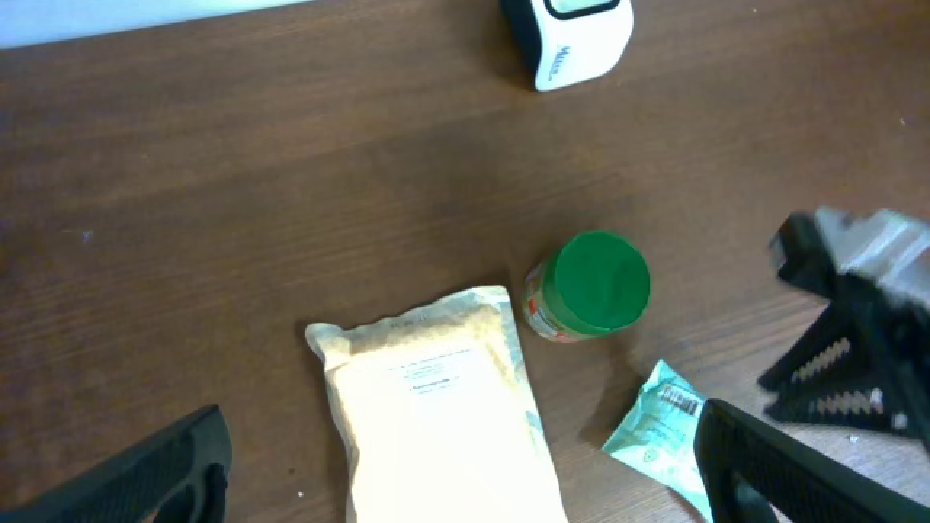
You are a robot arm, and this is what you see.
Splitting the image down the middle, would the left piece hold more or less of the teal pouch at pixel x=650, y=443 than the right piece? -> Less
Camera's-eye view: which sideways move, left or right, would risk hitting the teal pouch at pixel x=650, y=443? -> Right
